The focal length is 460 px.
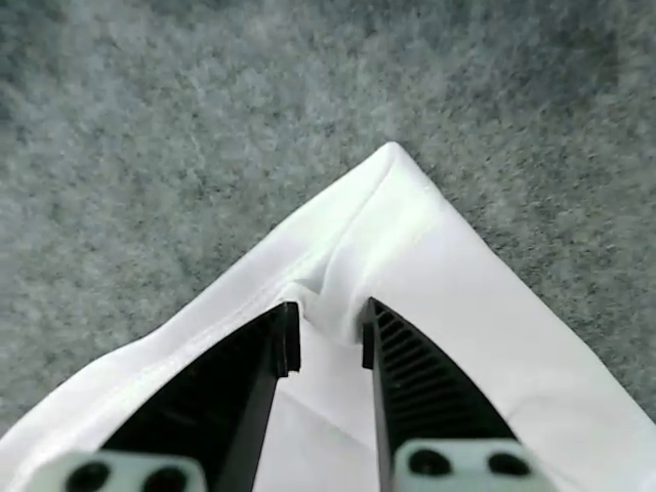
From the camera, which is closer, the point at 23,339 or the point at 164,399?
the point at 164,399

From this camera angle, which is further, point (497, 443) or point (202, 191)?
point (202, 191)

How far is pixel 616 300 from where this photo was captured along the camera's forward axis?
0.142 metres

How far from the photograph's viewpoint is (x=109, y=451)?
0.248 ft

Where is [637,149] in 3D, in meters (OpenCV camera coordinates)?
(0.085, -0.024, 0.123)

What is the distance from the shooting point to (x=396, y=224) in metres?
0.126

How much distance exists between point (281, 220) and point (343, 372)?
53 mm

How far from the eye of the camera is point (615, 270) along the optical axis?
137 millimetres

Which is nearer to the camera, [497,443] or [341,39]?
[497,443]

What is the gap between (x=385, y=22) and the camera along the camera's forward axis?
0.109m

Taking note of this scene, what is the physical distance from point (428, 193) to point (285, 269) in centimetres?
4.5

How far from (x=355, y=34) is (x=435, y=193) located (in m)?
0.045

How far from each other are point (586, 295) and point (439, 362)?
68mm

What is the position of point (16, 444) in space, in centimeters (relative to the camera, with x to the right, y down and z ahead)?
(-10.0, 6.8, 15.6)

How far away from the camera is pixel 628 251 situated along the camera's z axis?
0.443ft

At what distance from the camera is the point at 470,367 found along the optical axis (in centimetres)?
14.4

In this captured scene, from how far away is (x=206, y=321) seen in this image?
0.139m
